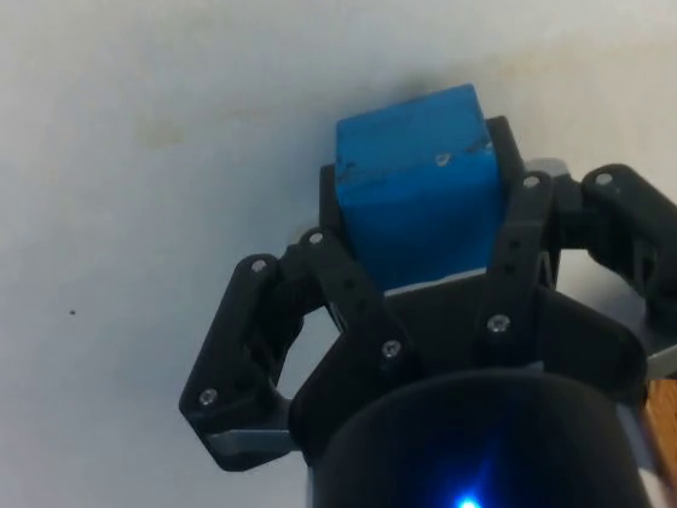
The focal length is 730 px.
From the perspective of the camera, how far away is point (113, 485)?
1.502 feet

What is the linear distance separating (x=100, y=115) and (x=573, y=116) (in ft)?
0.62

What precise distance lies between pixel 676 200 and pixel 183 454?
0.987ft

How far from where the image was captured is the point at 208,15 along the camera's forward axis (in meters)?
0.28

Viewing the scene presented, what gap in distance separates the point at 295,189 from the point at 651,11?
6.00 inches

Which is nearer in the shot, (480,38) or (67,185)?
(480,38)

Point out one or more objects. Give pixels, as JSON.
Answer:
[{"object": "cube", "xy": [416, 198]}]

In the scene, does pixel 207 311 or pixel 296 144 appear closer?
pixel 296 144

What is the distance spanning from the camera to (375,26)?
277 mm

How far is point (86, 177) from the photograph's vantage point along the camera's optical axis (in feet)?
1.05

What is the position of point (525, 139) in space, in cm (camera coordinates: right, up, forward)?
(7.6, 4.7, 30.5)

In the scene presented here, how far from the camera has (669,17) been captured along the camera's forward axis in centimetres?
27.3

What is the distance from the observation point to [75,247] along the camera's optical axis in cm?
34.3

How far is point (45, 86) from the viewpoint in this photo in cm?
29.4

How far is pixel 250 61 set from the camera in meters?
0.29

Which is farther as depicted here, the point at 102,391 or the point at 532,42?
the point at 102,391

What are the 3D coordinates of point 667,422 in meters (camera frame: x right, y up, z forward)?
(0.161, -0.082, 0.361)

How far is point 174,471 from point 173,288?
14.8 centimetres
